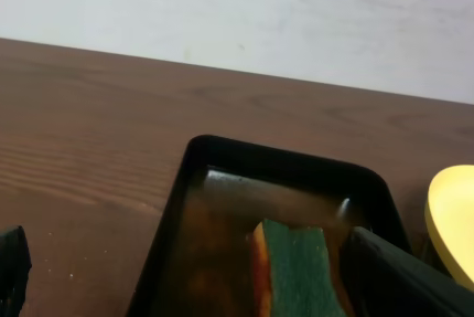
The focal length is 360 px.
If the gripper were to line up with the small tray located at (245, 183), would it shift left or right?
Answer: Right.
How far does the hand need to go straight ahead to be even with the small tray? A rough figure will do.
Answer: About 23 cm.
